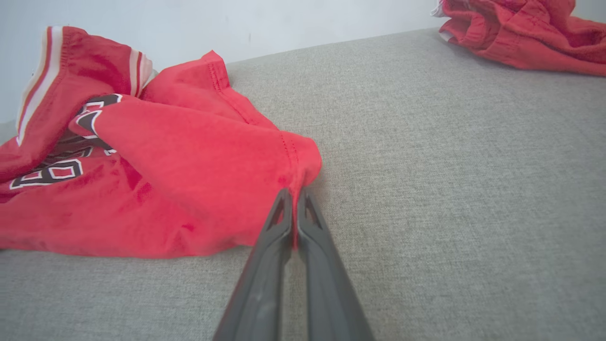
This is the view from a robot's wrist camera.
Seen from the camera, point column 540, row 247 lies at a depth of 10.5 cm.
From the camera's viewpoint, the closer of point column 434, row 257 and point column 270, row 116 is point column 434, row 257.
distance from point column 540, row 247 to point column 270, row 116 is roughly 19.9 cm
The segment joining point column 295, row 153 and point column 446, row 238 has a length of 9.5 cm.
